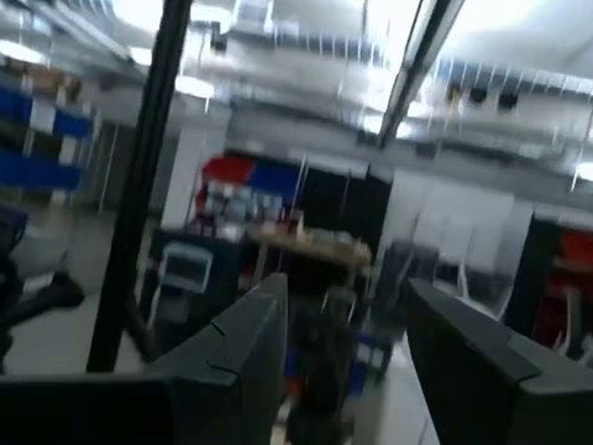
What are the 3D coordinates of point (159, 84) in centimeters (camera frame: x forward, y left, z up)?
(62.2, 21.0, 21.2)

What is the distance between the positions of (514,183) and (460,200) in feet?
1.915

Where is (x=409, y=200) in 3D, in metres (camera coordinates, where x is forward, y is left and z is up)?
(3.928, -1.123, 0.213)

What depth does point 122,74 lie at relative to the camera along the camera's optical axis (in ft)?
13.591

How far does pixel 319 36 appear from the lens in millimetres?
3438

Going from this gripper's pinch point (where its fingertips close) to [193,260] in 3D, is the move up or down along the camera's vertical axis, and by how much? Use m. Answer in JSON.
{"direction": "down", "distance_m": 0.214}

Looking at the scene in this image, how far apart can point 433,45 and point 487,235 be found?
2159 millimetres

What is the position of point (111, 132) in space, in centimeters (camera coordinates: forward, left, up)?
(413.4, 187.9, 91.2)

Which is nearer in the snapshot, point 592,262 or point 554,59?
point 554,59

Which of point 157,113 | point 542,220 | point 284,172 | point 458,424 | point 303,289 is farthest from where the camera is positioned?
point 542,220

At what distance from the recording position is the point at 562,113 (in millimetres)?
3626

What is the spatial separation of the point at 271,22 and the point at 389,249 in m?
2.263

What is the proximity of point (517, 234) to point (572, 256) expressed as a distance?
50.5 centimetres

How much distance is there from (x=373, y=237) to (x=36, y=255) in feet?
10.042

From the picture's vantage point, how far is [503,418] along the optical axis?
6.0 centimetres

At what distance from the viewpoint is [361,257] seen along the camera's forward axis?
2569mm

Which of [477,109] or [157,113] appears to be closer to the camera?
[157,113]

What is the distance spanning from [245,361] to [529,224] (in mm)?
4295

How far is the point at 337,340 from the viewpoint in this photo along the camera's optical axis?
0.500 m

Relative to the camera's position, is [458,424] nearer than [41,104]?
Yes

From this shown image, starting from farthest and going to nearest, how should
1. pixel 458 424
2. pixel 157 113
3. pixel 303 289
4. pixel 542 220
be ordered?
pixel 542 220 > pixel 303 289 > pixel 157 113 > pixel 458 424

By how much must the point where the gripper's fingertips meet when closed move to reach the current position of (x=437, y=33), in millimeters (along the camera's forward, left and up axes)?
(2126, -790, 1089)

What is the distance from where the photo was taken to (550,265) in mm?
3560

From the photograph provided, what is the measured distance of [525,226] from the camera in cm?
384.1

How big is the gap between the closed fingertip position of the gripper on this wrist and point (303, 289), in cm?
292.7

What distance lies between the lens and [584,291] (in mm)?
3324

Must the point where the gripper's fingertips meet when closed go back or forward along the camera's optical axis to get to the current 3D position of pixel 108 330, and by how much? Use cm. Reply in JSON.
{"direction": "forward", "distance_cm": 53.4}
